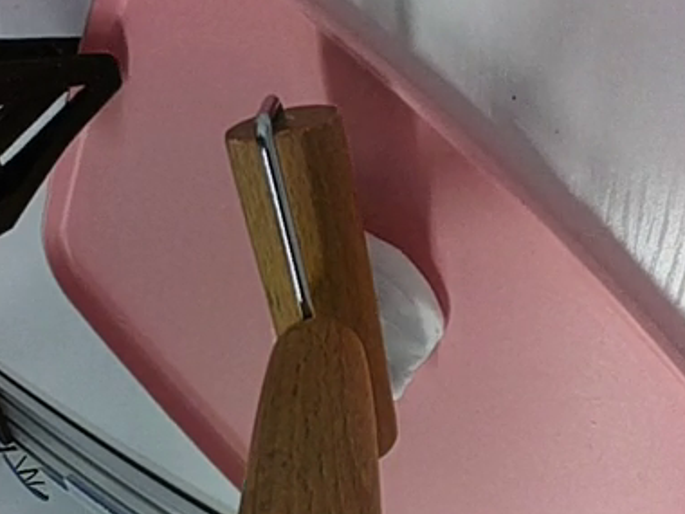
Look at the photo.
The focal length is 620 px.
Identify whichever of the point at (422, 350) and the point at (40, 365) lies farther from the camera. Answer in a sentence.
Of the point at (422, 350) and the point at (40, 365), the one sitting further away is the point at (40, 365).
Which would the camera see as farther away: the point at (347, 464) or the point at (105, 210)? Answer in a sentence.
Ranking the point at (347, 464) and the point at (105, 210) by depth, the farther comes out as the point at (105, 210).
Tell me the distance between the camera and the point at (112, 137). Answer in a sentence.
Seen from the camera, the point at (112, 137) lies at a depth of 10.3 in.
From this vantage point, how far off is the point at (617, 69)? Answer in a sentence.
The point at (617, 69) lies at roughly 5.7 in from the camera.
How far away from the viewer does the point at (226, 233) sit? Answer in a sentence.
The range from the camera to the point at (226, 233) is 9.7 in.
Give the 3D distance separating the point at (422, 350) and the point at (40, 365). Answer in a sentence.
The point at (40, 365) lies at a distance from the point at (422, 350) of about 13.4 in.
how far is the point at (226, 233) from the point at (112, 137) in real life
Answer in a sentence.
The point at (112, 137) and the point at (226, 233) sit about 2.9 in from each other.
